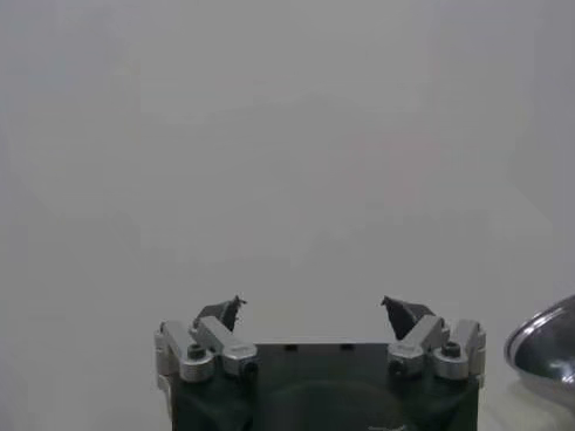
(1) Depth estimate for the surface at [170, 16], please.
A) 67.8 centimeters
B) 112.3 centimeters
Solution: A)
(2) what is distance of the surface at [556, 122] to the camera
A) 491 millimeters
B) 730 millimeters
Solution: B)
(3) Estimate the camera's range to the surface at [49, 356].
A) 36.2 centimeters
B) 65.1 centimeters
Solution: B)
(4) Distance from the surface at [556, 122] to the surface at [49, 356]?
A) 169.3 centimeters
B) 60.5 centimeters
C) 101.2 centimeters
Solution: C)
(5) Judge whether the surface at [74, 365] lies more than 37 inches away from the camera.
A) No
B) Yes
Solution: A)
